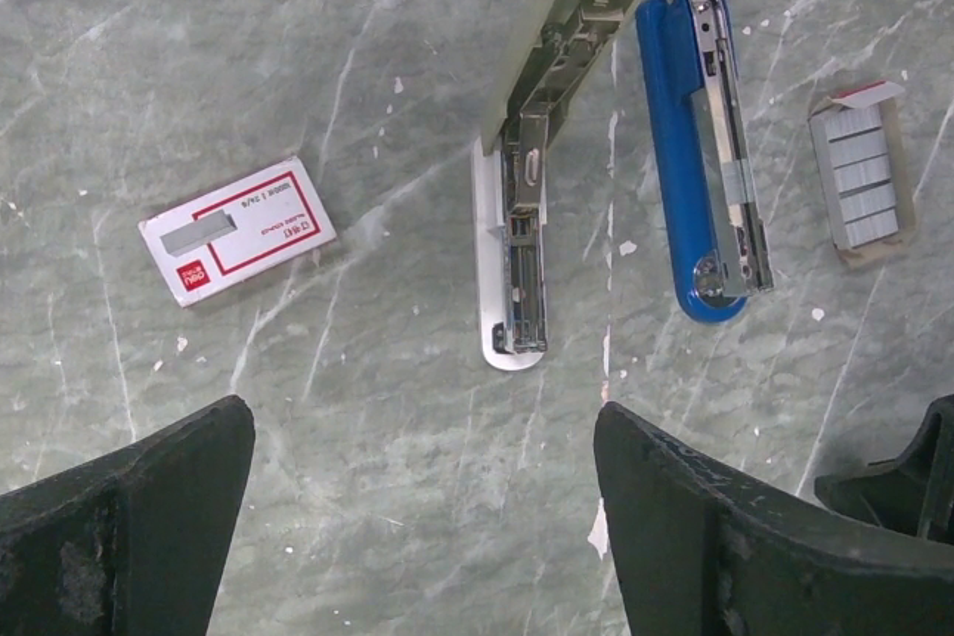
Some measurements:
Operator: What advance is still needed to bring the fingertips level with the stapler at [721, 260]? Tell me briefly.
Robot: Roughly 13.0 cm ahead of the tips.
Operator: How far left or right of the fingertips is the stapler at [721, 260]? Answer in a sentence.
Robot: It's 12.9 cm to the right.
